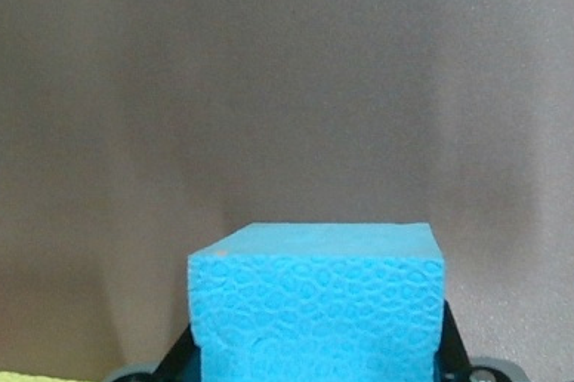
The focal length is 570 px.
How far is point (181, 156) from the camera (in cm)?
19.7
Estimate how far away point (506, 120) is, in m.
0.185
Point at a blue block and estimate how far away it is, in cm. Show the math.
Position in the image: (318, 316)
Endpoints: (201, 347), (437, 347)
Span in pixels = 437 − 201 = 236 px
Real span ≈ 5.3 cm
Depth = focal length × real span ÷ span in pixels = 570 × 5.3 ÷ 236 = 12.8 cm
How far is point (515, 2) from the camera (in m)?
0.186
